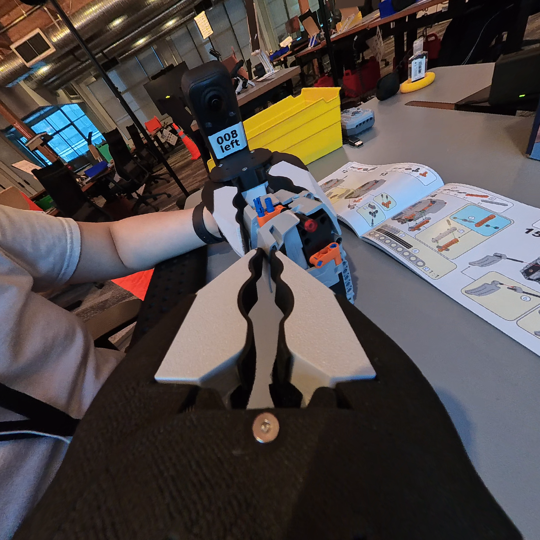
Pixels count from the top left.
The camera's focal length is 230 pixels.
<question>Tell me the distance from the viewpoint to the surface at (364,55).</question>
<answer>Roughly 3.224 m.</answer>
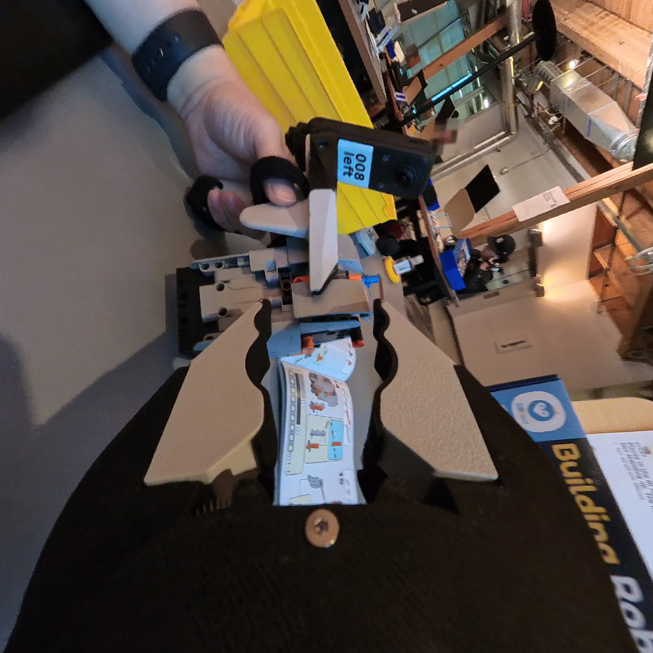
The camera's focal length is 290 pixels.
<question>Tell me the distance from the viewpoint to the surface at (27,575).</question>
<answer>Roughly 0.112 m.</answer>
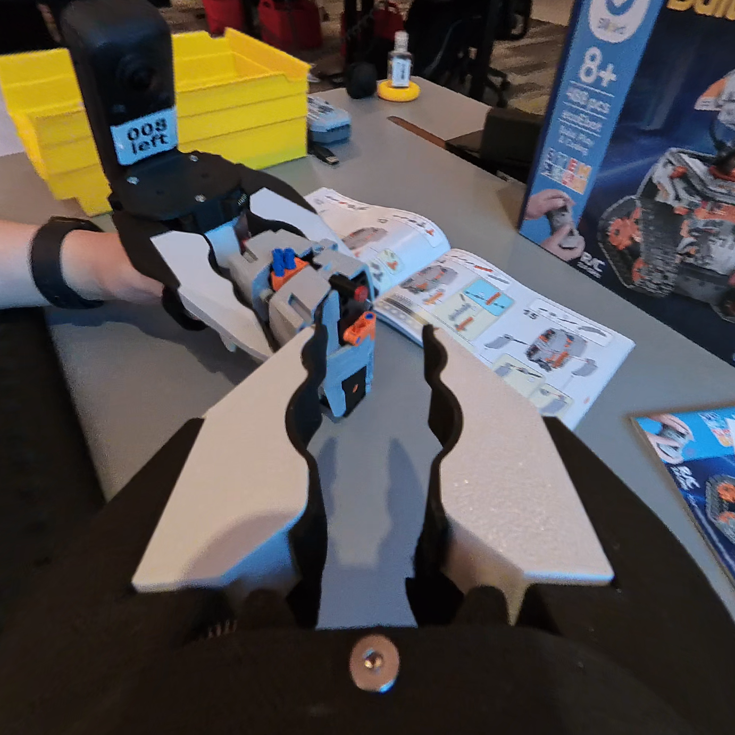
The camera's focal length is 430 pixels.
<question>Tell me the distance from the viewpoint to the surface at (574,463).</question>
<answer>Roughly 0.080 m.</answer>
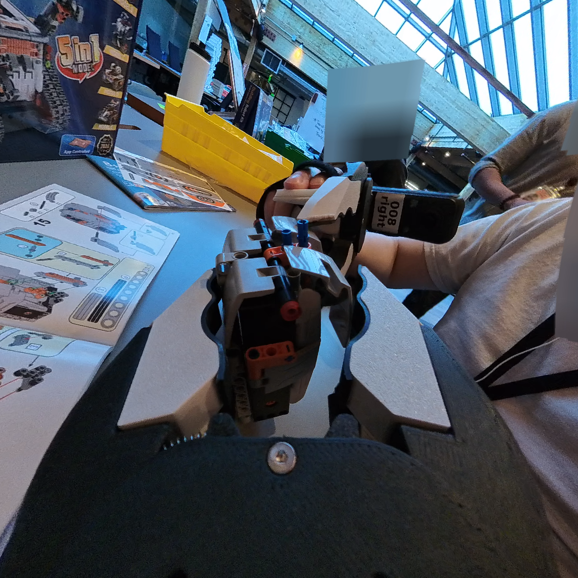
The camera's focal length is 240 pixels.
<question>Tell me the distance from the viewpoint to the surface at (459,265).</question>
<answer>Roughly 0.386 m.</answer>
